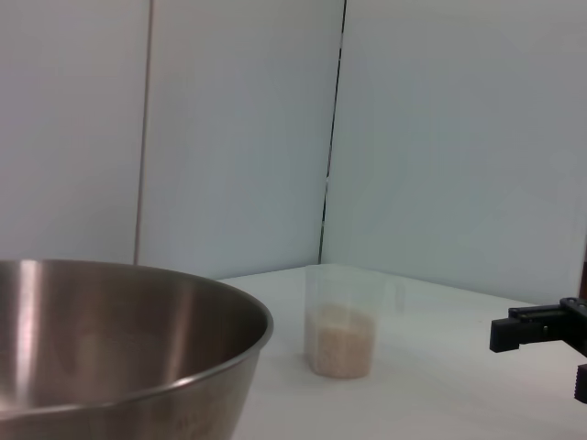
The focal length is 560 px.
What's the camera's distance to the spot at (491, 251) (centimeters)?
The spot at (491, 251) is at a depth of 82.6 cm.
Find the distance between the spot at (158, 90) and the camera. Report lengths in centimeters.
The spot at (158, 90) sits 62.4 cm from the camera.
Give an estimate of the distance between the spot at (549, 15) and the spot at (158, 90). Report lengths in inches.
The spot at (549, 15) and the spot at (158, 90) are 21.1 in apart.
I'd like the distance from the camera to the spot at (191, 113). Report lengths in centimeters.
From the viewpoint of this photo, the spot at (191, 113) is 66.9 cm away.
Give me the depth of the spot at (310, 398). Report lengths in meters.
Along the camera's viewing axis, the spot at (310, 398) is 0.391 m out.
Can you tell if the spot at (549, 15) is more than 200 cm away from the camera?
No.
